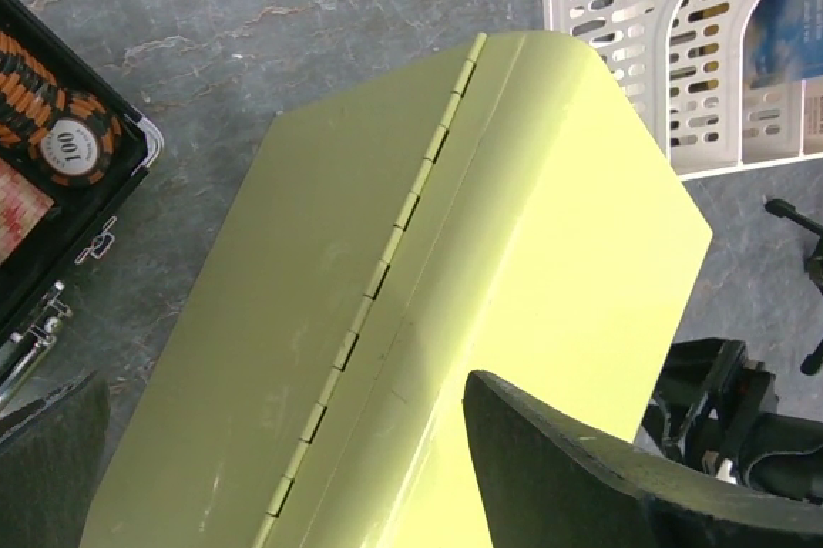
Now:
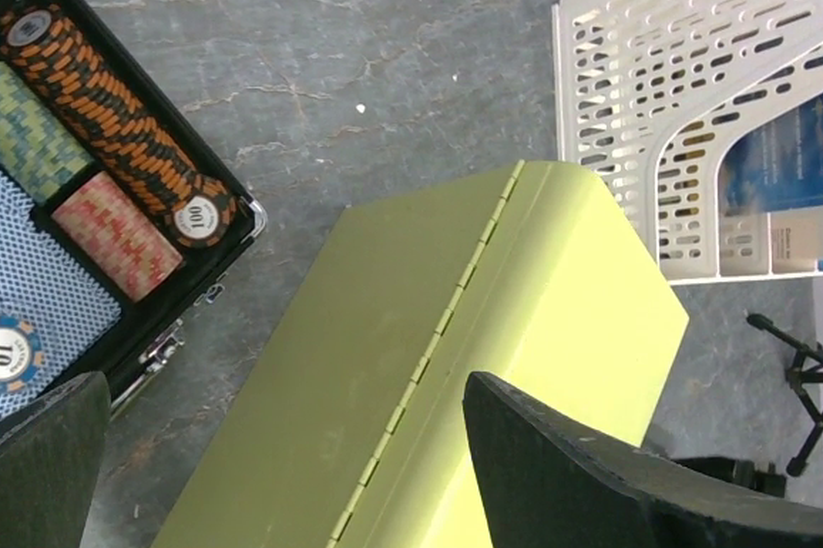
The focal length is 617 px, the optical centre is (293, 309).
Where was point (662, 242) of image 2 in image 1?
[673, 126]
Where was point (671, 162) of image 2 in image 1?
[685, 23]
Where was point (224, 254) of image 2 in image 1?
[110, 192]
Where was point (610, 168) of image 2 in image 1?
[609, 37]
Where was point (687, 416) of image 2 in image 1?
[695, 322]
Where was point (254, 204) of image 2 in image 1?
[143, 123]
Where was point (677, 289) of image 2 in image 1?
[689, 184]
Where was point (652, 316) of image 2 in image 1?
[667, 238]
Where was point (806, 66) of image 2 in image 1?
out of view
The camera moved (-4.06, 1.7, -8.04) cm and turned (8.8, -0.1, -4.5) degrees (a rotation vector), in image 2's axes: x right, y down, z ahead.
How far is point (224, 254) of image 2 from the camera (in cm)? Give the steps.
Match in image 1: (110, 192)
Lens distortion: small
With the camera's turn undone = (110, 192) rotated by (-8.8, 0.1, 4.5) degrees = (120, 274)
Disparity in x = 120 − 224 = -104 px
Pixels from centre = 120 − 293 = -173 px
Depth = (focal length × move right − pixels from centre × move ahead) ÷ disparity = (617 × (-4.06) − (-173) × (-8.04)) ÷ (-104) = (-2505.02 − 1390.92) ÷ (-104) = -3895.94 ÷ (-104) = 37.5 cm
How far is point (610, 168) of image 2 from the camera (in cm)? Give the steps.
Match in image 1: (609, 37)
Lens distortion: small
With the camera's turn undone = (609, 37) rotated by (-8.8, 0.1, 4.5) degrees = (610, 167)
Disparity in y = 167 − 168 = -1 px, too small to triangulate
Depth by eye ≈ 51.7 cm
